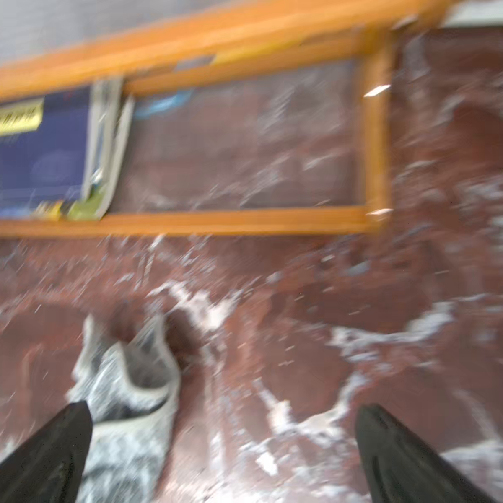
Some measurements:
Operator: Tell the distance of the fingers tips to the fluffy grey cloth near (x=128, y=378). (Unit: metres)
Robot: 0.141 meters.
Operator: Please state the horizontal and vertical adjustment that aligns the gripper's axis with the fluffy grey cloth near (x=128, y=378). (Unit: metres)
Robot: Left: 0.071 meters / down: 0.085 meters.
